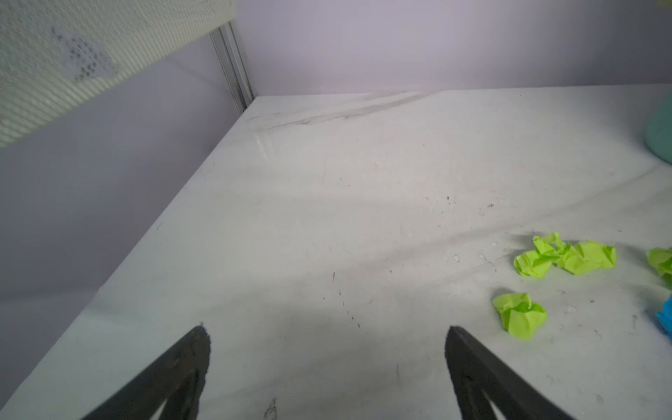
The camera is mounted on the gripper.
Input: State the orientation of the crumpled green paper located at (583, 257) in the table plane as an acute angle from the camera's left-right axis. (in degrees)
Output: 5
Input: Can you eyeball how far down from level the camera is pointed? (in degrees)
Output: 47
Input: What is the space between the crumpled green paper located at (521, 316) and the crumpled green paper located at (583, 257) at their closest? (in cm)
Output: 2.4
